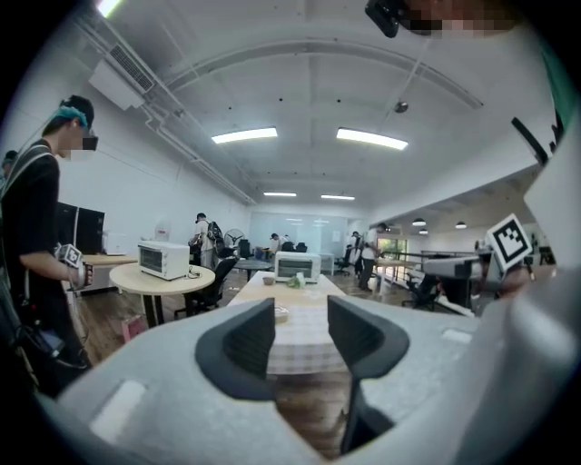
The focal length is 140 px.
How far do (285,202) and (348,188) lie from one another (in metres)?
2.75

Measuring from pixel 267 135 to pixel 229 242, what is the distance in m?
3.88

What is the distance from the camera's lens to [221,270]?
1.40 meters

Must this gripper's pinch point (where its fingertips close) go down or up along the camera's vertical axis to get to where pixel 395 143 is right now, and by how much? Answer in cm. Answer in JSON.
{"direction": "up", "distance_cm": 145.1}

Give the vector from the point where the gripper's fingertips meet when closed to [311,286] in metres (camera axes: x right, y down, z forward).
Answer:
(0.129, 0.459, 1.065)

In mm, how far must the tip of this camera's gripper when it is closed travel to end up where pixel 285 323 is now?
605

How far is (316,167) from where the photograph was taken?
14.659 ft

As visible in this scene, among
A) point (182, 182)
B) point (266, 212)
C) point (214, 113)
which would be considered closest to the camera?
point (214, 113)

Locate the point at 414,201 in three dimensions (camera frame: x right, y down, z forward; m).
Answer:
(3.251, -0.790, 3.059)

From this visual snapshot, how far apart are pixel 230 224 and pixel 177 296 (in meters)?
3.25

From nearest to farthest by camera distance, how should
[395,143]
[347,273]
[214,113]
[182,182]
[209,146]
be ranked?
[395,143]
[214,113]
[182,182]
[209,146]
[347,273]

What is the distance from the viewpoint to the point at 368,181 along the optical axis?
4919 mm

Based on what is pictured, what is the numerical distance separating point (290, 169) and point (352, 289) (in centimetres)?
429.7

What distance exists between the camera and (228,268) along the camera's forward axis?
153.7 centimetres

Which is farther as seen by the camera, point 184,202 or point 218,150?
point 218,150

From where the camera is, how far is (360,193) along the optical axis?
5.65 meters

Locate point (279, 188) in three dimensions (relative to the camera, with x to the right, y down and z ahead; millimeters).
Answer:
(-776, -1836, 5903)

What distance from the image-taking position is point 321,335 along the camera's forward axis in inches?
19.10

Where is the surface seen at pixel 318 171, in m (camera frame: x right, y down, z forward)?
(0.777, -2.118, 4.694)

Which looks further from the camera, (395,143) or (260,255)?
(260,255)

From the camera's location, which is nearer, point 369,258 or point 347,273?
point 369,258

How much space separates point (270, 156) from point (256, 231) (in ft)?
10.25

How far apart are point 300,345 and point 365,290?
130.87 inches

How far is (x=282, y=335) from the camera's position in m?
0.48

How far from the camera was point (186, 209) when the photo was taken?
2806 millimetres

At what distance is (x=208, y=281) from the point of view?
998 mm

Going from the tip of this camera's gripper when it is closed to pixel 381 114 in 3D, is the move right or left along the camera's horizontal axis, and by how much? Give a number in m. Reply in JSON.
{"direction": "right", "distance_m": 1.697}
